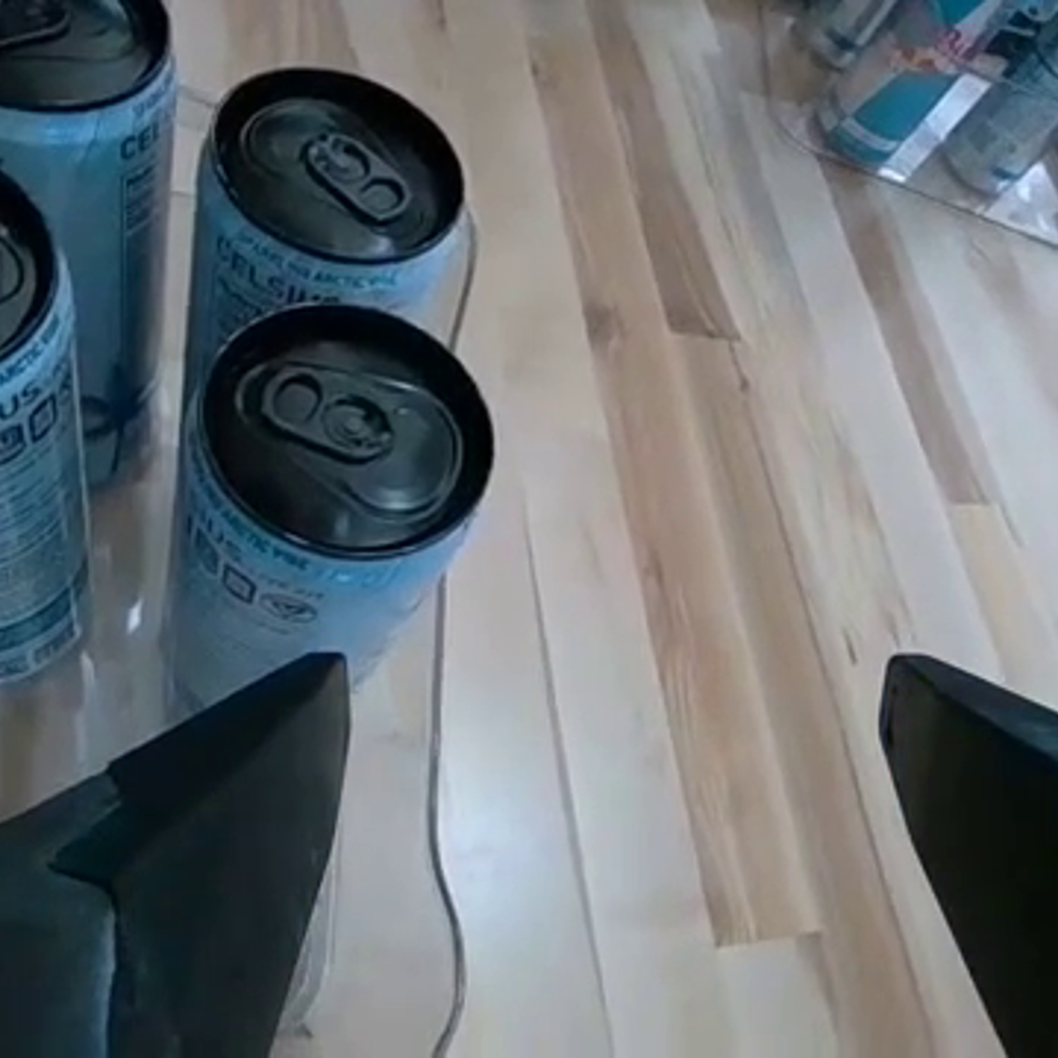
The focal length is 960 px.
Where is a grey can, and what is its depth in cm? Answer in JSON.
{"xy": [330, 186], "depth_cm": 20.0}
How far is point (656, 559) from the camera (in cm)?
38.5
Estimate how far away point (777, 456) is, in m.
0.43
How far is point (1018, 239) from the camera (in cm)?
59.2
